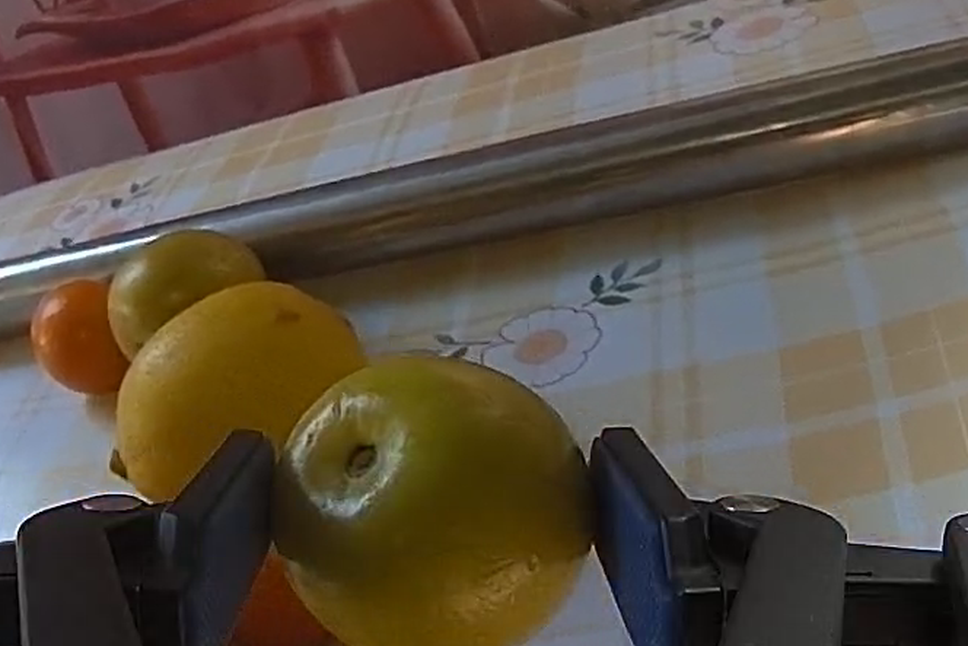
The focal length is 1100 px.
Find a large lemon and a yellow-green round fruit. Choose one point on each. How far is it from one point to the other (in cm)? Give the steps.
Large lemon: at (251, 355), depth ≈ 23.4 cm
Yellow-green round fruit: at (194, 263), depth ≈ 29.8 cm
Gap in the image plane ≈ 3.1 cm
Depth gap = 29.8 - 23.4 = 6.4 cm
Straight-line distance = √(gap in the image plane² + depth gap²) = √(3.1² + 6.4²) = 7.1 cm
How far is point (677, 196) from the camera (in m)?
0.292
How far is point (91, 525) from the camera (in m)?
0.094
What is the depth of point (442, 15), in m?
0.757
